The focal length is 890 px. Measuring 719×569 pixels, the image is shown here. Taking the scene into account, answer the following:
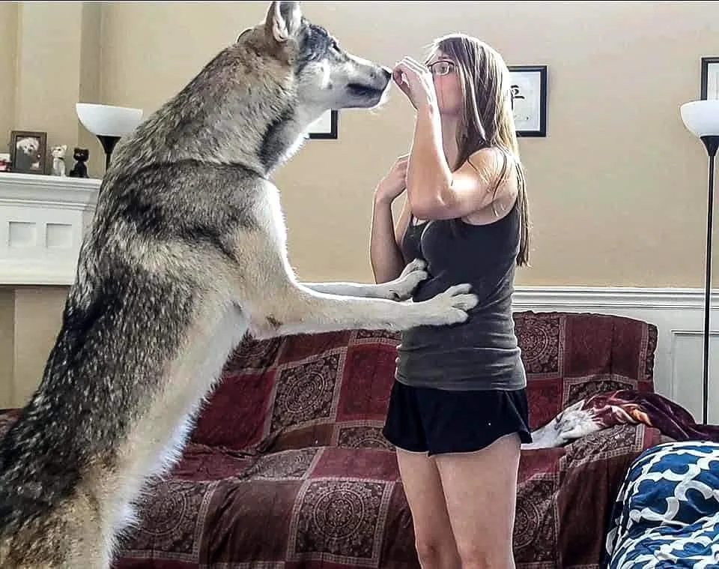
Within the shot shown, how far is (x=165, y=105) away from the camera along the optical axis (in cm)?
187

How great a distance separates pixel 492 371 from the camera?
1.73 metres

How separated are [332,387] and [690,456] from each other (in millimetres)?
1454

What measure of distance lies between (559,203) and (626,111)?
492mm

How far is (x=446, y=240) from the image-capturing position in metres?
1.76

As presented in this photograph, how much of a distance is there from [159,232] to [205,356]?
0.87 ft

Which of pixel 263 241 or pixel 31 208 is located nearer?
pixel 263 241

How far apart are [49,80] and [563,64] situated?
234cm

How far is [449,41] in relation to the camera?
1.81 metres

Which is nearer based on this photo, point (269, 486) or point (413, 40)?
point (269, 486)

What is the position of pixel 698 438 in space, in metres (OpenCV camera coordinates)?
(1.12, 0.51, 2.94)

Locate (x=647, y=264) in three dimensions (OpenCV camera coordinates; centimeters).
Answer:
(125, -9, 386)

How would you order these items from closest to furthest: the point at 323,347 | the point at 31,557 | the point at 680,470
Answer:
the point at 31,557, the point at 680,470, the point at 323,347

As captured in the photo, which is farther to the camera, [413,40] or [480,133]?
[413,40]

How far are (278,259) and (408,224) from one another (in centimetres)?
34

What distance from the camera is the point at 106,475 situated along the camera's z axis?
68.4 inches

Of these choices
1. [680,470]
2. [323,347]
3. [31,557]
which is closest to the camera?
[31,557]

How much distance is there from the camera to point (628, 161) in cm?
388

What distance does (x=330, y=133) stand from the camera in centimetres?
417

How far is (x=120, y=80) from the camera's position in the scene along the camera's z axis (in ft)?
14.2

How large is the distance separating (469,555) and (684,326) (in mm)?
2361

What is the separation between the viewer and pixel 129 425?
1.75 metres

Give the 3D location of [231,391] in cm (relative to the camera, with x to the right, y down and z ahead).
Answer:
(-53, 44, 363)
